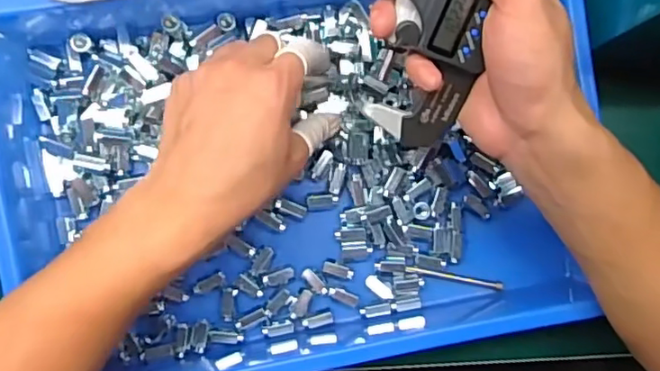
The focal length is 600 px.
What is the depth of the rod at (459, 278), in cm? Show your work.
Endpoints: (405, 268), (504, 287)
Real size ≈ 7.1 cm
Size in the image = √((504 - 405)² + (287 - 268)²) = 101 px
Depth = focal length · real size / size in the image = 600 · 7.1 / 101 = 42.2 cm
